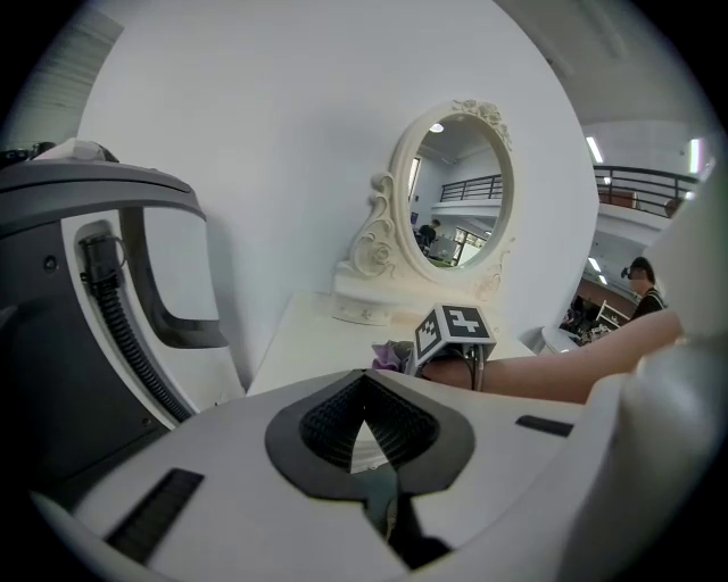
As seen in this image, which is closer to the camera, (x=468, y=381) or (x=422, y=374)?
(x=468, y=381)

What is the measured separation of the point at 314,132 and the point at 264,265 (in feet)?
1.422

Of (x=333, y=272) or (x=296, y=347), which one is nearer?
(x=296, y=347)

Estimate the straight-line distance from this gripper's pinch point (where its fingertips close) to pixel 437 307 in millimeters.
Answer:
136

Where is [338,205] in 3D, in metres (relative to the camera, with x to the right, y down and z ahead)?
(-0.075, -0.255, 0.487)

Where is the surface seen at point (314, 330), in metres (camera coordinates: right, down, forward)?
(-0.116, 0.097, 0.398)

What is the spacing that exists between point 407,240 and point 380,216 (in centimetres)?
11.1

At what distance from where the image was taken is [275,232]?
1.586 ft

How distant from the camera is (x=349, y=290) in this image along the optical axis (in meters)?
0.438

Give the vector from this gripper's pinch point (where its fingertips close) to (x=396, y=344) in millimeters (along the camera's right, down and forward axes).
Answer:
(65, 69, 255)

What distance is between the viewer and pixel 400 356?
341 millimetres

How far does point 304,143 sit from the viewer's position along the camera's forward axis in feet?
1.282

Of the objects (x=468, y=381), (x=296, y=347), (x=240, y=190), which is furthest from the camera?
(x=240, y=190)

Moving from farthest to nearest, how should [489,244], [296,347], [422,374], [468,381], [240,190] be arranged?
[489,244] > [240,190] > [296,347] > [422,374] > [468,381]

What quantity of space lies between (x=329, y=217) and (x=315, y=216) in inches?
1.63

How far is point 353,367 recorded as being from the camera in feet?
1.064

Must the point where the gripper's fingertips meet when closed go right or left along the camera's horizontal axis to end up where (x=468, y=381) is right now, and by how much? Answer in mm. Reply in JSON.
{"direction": "right", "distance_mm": 114}

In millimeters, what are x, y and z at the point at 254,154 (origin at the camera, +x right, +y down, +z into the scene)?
(-313, -391, 370)

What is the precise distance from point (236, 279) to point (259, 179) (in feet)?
1.089

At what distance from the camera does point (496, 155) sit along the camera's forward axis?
46.8 cm

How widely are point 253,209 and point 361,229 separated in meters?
0.338

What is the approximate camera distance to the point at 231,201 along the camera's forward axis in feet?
1.361

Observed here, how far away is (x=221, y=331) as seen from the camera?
56.8cm

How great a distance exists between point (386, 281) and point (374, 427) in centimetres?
49.3

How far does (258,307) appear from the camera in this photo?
0.563 metres

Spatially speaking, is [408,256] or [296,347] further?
[408,256]

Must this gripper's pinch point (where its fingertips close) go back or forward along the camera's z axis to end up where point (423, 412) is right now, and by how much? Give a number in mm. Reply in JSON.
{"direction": "back", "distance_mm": 48}
